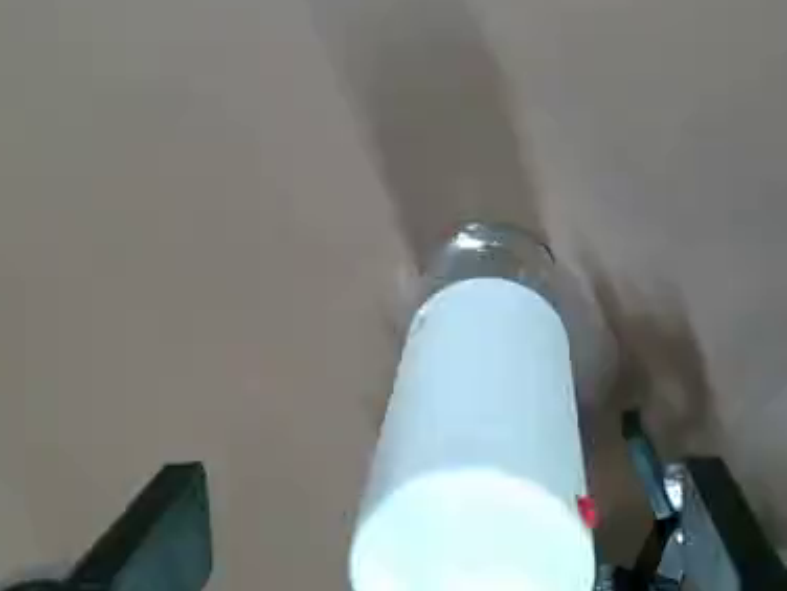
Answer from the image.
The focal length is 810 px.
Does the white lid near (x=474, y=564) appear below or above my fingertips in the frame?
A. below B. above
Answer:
A.
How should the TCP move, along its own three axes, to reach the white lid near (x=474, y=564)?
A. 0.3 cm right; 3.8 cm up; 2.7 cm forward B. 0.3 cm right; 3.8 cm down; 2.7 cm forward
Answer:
B.
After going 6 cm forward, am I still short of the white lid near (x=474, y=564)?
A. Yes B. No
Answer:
B.
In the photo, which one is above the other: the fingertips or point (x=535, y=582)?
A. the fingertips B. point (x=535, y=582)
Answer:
A.
